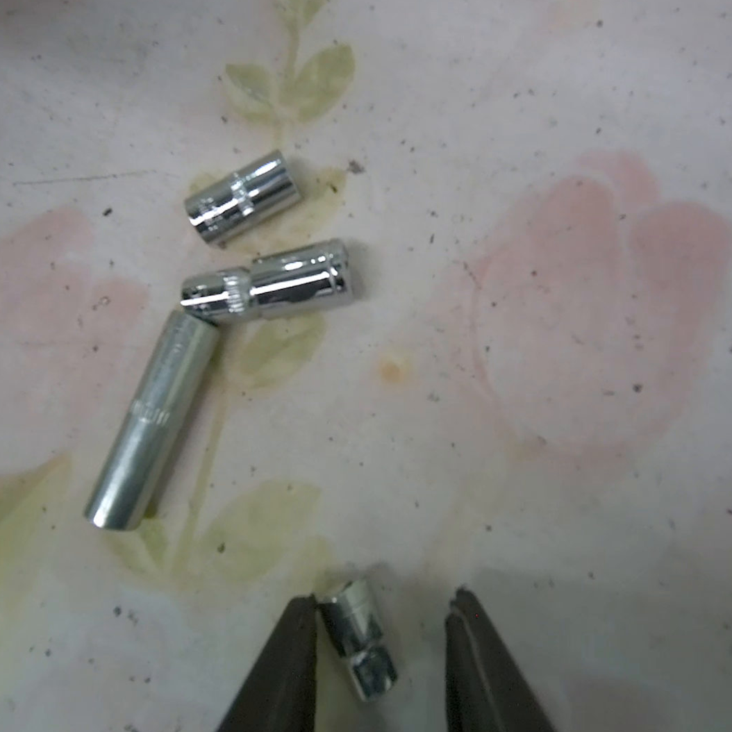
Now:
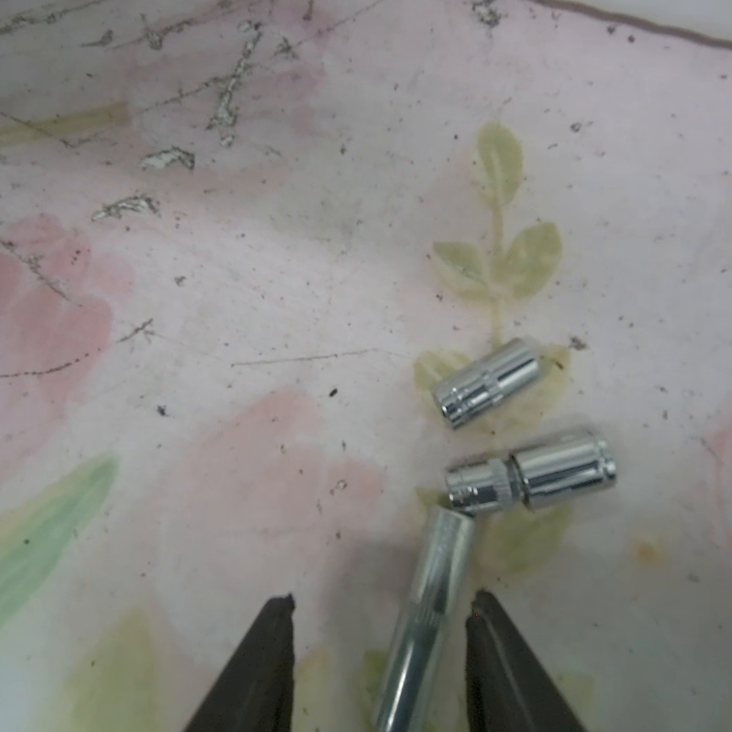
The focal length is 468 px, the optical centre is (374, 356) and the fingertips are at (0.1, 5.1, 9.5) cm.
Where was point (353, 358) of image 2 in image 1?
[131, 178]
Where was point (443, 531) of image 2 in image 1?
[178, 333]
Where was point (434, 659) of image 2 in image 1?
[163, 458]
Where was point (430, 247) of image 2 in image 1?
[222, 69]
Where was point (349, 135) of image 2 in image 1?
out of view
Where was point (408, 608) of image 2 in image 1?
[136, 408]
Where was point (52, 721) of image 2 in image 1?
out of view
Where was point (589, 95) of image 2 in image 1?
out of view
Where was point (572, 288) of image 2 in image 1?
[358, 112]
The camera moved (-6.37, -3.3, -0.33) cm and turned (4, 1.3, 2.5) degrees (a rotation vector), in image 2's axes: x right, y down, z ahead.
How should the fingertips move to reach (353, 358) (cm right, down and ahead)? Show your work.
Match in image 1: (131, 178)
Lens distortion: small
Corrected for the turn = (131, 178) rotated by (-4, -1.3, -2.5) degrees = (116, 223)
Disparity in x = 116 - 353 = -237 px
Pixels from centre = 116 - 374 = -258 px
Depth = (focal length * move right - pixels from centre * move ahead) / disparity = (468 * (-6.37) - (-258) * (-0.33)) / (-237) = (-2981.16 - 85.14) / (-237) = -3066.3 / (-237) = 12.9 cm
Right of the camera = (x - centre x) * depth / focal length = (353 - 374) * 12.9 / 468 = -0.6 cm
Down from the camera = (y - centre y) * depth / focal length = (358 - 356) * 12.9 / 468 = 0.1 cm
Offset = (right, down, depth) - fingertips = (-0.6, 0.1, 12.9) - (0.1, 5.1, 9.5) = (-0.7, -5.0, 3.4) cm
Between the fingers? no
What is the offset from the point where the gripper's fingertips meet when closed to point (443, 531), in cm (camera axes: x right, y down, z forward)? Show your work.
Match in image 1: (178, 333)
Lens distortion: small
Corrected for the turn = (178, 333) rotated by (-4, -1.3, -2.5) degrees = (165, 375)
Disparity in x = 165 - 443 = -278 px
Pixels from centre = 165 - 374 = -209 px
Depth = (focal length * move right - pixels from centre * move ahead) / disparity = (468 * (-6.37) - (-209) * (-0.33)) / (-278) = (-2981.16 - 68.97) / (-278) = -3050.13 / (-278) = 11.0 cm
Right of the camera ≈ 1.6 cm
Down from the camera ≈ 3.8 cm
Offset = (right, down, depth) - fingertips = (1.6, 3.8, 11.0) - (0.1, 5.1, 9.5) = (1.5, -1.3, 1.5) cm
Between the fingers? no
